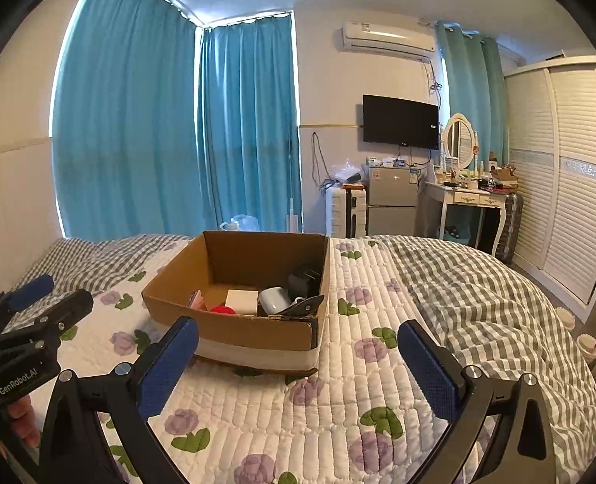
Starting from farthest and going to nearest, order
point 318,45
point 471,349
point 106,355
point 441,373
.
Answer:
point 318,45 > point 106,355 > point 471,349 > point 441,373

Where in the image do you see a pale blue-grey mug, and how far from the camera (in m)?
(274, 299), 0.356 m

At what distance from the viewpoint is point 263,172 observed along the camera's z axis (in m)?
2.149

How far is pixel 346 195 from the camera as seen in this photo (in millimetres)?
1696

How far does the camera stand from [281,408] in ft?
0.747

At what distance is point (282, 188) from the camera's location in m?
2.212

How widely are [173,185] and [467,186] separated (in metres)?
2.392

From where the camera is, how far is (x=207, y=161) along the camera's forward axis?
6.823 ft

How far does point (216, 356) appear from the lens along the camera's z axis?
0.261 meters

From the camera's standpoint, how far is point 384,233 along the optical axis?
5.881 feet

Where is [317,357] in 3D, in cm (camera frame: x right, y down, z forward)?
(2.3, 13.6, 25.9)

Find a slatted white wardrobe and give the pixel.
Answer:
(571, 164)

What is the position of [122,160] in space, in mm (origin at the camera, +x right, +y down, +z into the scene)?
(-1017, -483, 1056)

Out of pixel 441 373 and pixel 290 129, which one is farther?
pixel 290 129

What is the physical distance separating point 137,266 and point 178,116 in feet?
5.493

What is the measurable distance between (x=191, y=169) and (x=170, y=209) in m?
0.494

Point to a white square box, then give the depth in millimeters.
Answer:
(242, 300), 358 millimeters

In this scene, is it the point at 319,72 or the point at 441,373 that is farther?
the point at 319,72

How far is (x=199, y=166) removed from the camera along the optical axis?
2.039 metres

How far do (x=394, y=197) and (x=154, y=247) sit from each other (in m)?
1.639
